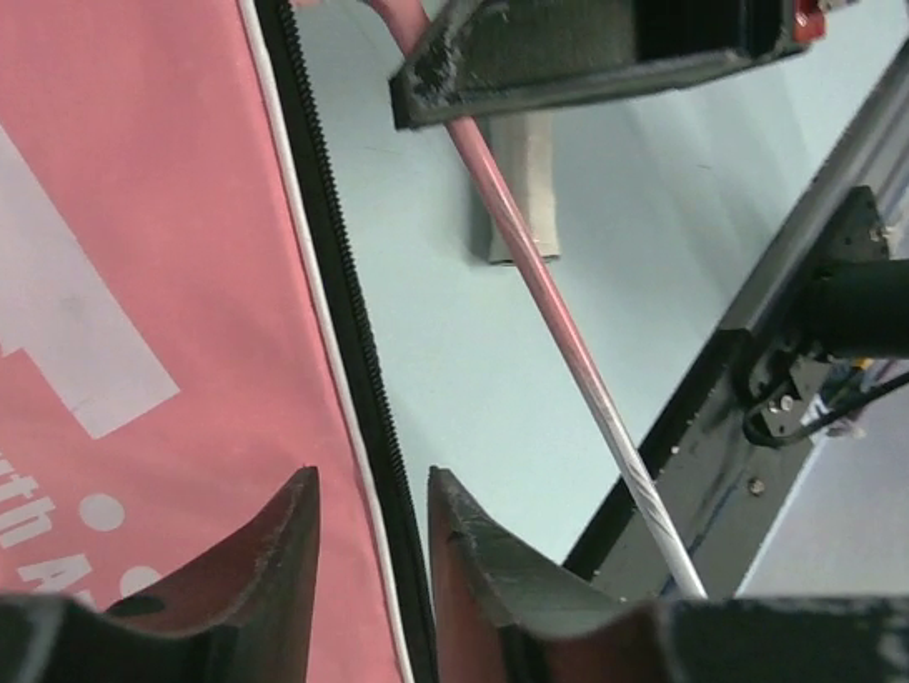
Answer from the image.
sideways alignment to the bag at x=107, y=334 = 7 cm left.
fingertips to the bag along approach axis = 5 cm.
